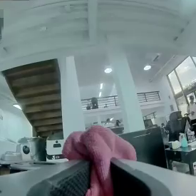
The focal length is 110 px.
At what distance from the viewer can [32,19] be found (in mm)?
1320

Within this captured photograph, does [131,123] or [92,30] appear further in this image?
[92,30]

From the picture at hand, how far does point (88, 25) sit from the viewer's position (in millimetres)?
1501

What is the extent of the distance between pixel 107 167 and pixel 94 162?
1.3cm

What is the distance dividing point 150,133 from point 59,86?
7.773ft

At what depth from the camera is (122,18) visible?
5.210 ft

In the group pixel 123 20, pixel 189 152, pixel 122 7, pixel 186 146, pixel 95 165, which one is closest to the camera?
pixel 95 165

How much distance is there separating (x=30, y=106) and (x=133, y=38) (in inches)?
115.85

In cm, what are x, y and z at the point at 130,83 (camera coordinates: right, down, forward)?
(47.4, -21.1, 152.7)

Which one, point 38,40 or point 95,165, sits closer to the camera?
point 95,165

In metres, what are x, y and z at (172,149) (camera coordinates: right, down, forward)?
(1.075, 0.722, 1.252)

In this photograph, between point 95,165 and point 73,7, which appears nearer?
point 95,165

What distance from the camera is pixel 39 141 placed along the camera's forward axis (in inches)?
89.76

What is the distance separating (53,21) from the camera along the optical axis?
4.793 ft

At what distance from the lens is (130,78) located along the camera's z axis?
1.56m

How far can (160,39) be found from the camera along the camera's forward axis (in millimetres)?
2002

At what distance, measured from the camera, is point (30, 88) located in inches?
95.00

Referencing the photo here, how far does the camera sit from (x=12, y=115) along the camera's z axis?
3.40m

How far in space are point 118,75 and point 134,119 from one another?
68.2 centimetres

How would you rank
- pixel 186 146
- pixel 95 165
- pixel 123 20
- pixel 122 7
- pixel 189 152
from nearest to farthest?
pixel 95 165, pixel 189 152, pixel 186 146, pixel 122 7, pixel 123 20

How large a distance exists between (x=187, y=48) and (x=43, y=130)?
4652 millimetres

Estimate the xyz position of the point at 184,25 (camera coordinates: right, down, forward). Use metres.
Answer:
(1.761, -1.536, 1.659)

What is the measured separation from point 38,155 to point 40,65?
6.485ft
